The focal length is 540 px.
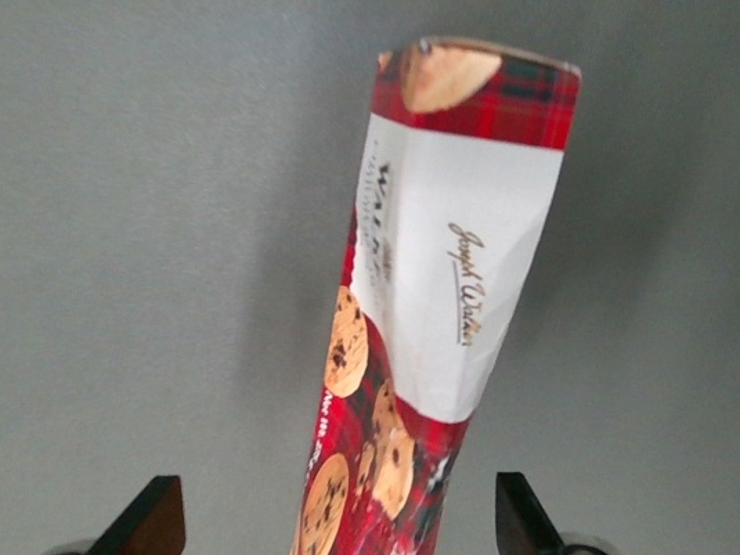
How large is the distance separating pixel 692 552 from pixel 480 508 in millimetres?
120

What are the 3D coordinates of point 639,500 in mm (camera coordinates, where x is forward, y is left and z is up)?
(264, -137, -113)

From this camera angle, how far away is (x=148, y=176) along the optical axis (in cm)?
21.1

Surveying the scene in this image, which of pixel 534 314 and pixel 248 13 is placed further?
pixel 534 314

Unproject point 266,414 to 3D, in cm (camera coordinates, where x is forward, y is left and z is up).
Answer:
(24.4, 4.8, -6.3)

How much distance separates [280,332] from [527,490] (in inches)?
5.21

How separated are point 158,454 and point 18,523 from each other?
85 millimetres

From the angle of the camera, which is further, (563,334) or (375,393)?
(563,334)

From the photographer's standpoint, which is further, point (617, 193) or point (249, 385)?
point (249, 385)

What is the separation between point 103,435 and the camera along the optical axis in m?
0.246

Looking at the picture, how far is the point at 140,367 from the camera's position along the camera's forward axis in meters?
0.236

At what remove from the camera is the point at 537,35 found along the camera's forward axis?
0.198 m

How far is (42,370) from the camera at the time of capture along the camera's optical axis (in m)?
0.235

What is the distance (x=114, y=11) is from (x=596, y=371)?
0.241 m

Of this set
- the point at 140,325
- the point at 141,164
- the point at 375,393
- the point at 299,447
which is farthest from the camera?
the point at 299,447

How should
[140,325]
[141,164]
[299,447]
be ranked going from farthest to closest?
[299,447] > [140,325] > [141,164]

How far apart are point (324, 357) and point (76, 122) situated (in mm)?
134

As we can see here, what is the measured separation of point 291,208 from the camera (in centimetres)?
21.6

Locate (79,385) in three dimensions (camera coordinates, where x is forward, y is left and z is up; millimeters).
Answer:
(238, 130, -48)

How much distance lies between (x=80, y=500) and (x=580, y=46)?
29.8 cm

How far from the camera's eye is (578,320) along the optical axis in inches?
9.17

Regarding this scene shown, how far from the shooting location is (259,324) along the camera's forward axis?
0.231 metres

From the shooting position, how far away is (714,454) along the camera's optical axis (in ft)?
0.841
